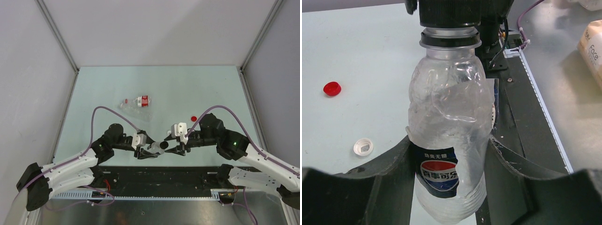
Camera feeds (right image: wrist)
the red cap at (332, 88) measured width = 3.3 centimetres
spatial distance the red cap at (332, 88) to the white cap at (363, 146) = 16.3 centimetres
